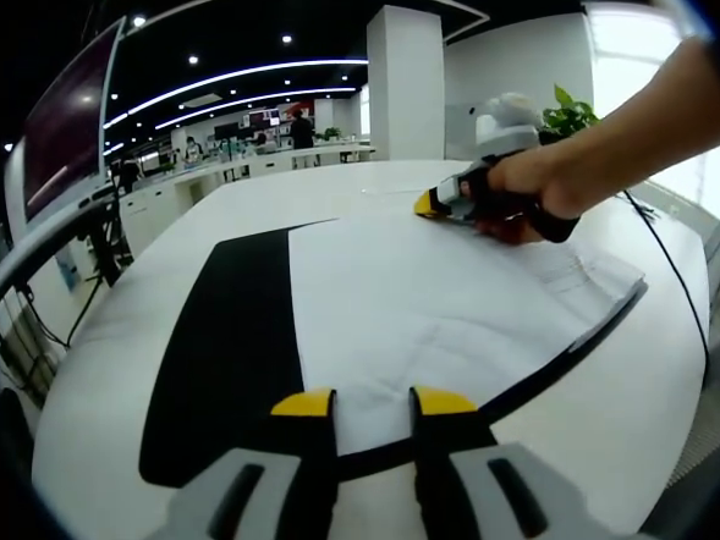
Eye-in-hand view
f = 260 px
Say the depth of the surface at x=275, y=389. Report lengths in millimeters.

127 mm

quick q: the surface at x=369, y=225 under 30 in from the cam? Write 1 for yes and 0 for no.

1

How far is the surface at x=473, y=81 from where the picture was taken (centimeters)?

258.7 cm

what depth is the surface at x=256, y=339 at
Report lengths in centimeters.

16.3 cm

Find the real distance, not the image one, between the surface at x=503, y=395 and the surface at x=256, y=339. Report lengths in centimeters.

15.7 cm

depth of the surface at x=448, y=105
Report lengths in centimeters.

305.2 cm

